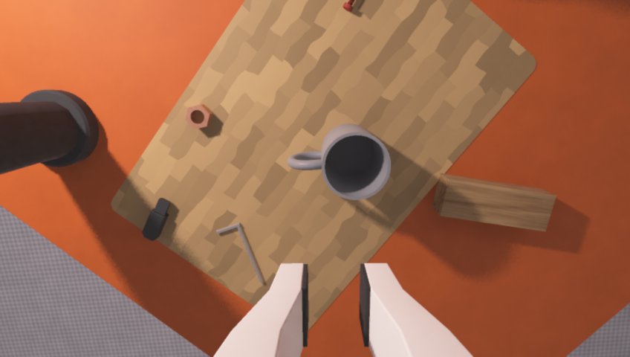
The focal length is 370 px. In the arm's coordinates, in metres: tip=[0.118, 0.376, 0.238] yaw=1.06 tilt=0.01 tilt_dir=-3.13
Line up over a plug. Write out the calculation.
Plug: at (156, 220)
Where the gripper would land: (325, 157)
Gap right in the picture: about -0.209 m
Gap up in the picture: about -0.076 m
Picture right, in the arm's axes = (cos(yaw), sin(yaw)) = (cos(1.06), sin(1.06)) = (0.489, 0.872)
Picture up, in the arm's axes = (-sin(yaw), cos(yaw)) = (-0.872, 0.489)
Move = gap right * picture right + gap up * picture up = -0.209 * (0.489, 0.872) + (-0.076) * (-0.872, 0.489) = (-0.036, -0.219) m
Target = tip + move = (0.118, 0.376) + (-0.036, -0.219) = (0.082, 0.157) m
Distance to move = sqrt((-0.036)^2 + (-0.219)^2) = 0.222 m
Lined up before moving (within 0.02 m)? 0.222 >= 0.02, so no
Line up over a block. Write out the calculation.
Block: at (493, 202)
Where the gripper would land: (325, 157)
Gap right in the picture: about 0.194 m
Gap up in the picture: about -0.048 m
Picture right, in the arm's axes = (cos(yaw), sin(yaw)) = (cos(1.06), sin(1.06)) = (0.489, 0.872)
Picture up, in the arm's axes = (-sin(yaw), cos(yaw)) = (-0.872, 0.489)
Move = gap right * picture right + gap up * picture up = 0.194 * (0.489, 0.872) + (-0.048) * (-0.872, 0.489) = (0.137, 0.146) m
Target = tip + move = (0.118, 0.376) + (0.137, 0.146) = (0.255, 0.522) m
Distance to move = sqrt(0.137^2 + 0.146^2) = 0.200 m
Lined up before moving (within 0.02 m)? 0.200 >= 0.02, so no
